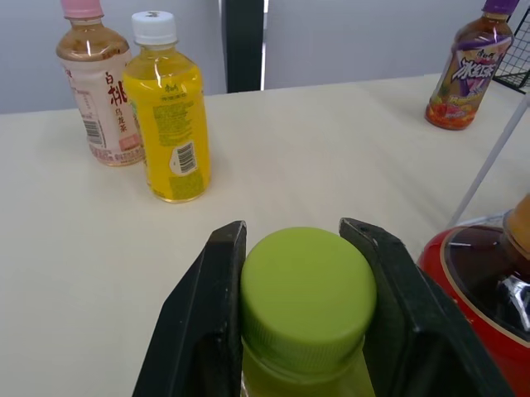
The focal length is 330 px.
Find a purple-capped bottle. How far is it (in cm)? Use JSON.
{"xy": [483, 41], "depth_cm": 36.6}
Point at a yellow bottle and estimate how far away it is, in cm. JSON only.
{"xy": [162, 82], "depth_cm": 23.5}
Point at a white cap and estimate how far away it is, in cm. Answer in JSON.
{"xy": [153, 26], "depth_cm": 22.4}
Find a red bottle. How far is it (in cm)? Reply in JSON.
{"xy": [479, 264], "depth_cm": 11.3}
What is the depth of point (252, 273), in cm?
7.4
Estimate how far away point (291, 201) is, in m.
0.314
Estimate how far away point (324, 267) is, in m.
0.075
